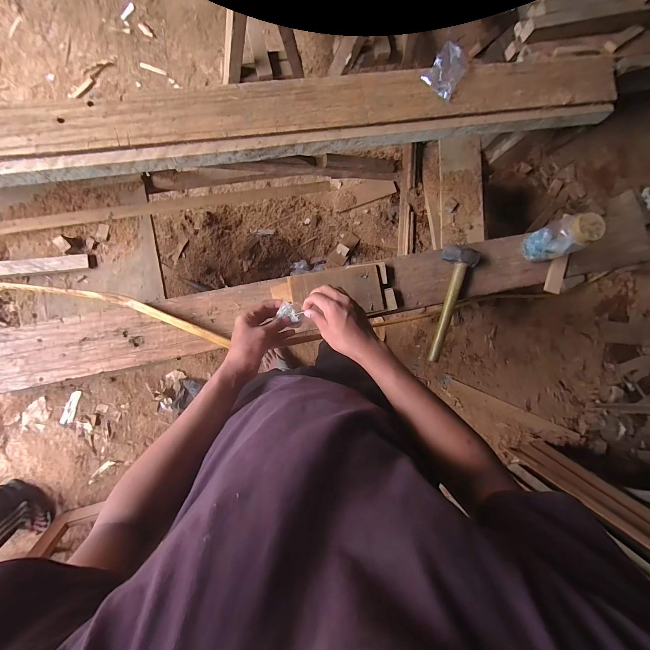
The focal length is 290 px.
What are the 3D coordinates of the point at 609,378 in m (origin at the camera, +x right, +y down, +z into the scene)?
(1.461, 0.273, 1.483)

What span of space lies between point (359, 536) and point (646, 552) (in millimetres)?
1668

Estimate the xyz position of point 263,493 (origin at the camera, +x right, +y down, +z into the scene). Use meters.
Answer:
(-0.051, 0.140, 0.240)

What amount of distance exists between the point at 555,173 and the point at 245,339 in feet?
5.416

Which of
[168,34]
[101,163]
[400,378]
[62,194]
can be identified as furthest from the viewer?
[168,34]

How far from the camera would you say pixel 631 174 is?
1.251m

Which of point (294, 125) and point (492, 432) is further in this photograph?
point (492, 432)

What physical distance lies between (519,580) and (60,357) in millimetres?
864

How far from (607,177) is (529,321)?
69.9 cm

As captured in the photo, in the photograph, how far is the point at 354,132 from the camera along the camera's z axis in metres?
0.732

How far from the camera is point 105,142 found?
2.205ft

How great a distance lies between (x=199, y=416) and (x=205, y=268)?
1.070 m

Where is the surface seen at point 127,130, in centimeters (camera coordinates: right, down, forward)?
(-46.2, -45.6, 67.6)

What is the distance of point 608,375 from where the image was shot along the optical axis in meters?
1.485

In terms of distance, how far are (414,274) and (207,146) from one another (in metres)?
0.594

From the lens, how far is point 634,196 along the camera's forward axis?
1256 mm

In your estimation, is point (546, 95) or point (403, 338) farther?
point (403, 338)

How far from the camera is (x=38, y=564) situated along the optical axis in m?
0.220

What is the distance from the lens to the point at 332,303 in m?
0.465

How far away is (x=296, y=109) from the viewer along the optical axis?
0.706 meters

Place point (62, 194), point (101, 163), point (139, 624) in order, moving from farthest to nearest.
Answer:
point (62, 194) → point (101, 163) → point (139, 624)

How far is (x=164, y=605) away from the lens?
0.540 feet
